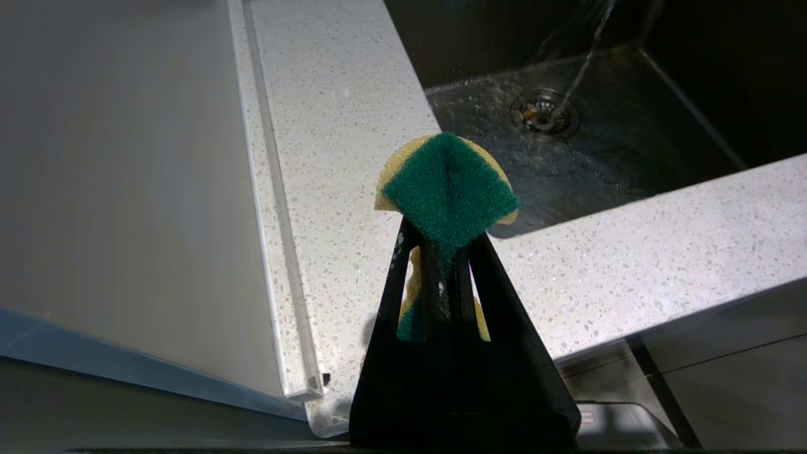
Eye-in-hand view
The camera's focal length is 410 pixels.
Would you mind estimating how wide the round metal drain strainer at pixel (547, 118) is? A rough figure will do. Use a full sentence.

The real-world width of the round metal drain strainer at pixel (547, 118) is close to 11 centimetres.

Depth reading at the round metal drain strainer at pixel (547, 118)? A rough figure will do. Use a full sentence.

Looking through the camera, the round metal drain strainer at pixel (547, 118) is about 69 centimetres away.

